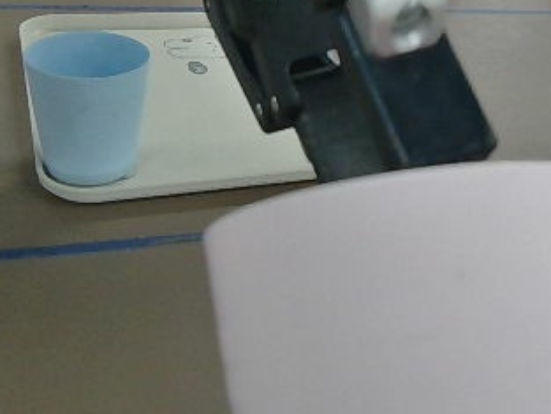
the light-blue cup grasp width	66 mm
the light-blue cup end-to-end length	101 mm
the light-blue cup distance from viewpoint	508 mm
